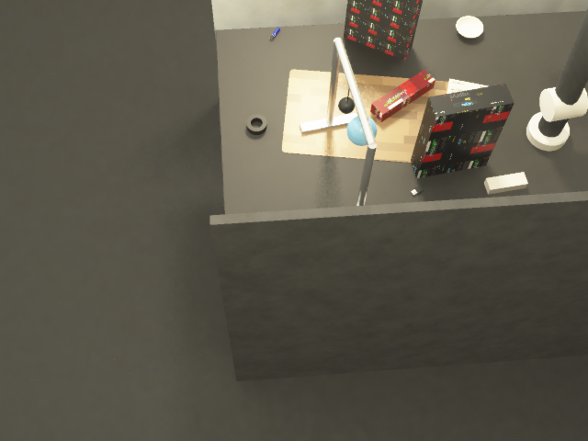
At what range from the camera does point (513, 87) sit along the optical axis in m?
2.249

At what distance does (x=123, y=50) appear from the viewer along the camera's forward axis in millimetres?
3059

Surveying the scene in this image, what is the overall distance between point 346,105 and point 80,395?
125.9cm

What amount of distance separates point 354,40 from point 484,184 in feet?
1.869

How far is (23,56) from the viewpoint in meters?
3.037

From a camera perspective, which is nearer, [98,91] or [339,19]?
[339,19]

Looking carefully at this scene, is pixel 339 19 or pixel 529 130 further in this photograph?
pixel 339 19

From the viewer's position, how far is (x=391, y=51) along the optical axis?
2277mm

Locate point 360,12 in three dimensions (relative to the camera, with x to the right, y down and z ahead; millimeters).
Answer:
(182, -568, 2198)

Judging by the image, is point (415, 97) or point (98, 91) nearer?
point (415, 97)

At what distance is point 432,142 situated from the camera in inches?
77.08

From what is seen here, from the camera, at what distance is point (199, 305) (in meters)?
2.605

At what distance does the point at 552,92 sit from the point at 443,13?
2.329 feet

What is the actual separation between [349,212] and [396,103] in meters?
0.727

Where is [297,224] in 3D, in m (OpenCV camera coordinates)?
(0.006, 0.008, 1.544)

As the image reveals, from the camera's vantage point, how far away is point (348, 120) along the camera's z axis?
2173mm

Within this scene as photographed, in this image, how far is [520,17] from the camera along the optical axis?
236.2 centimetres
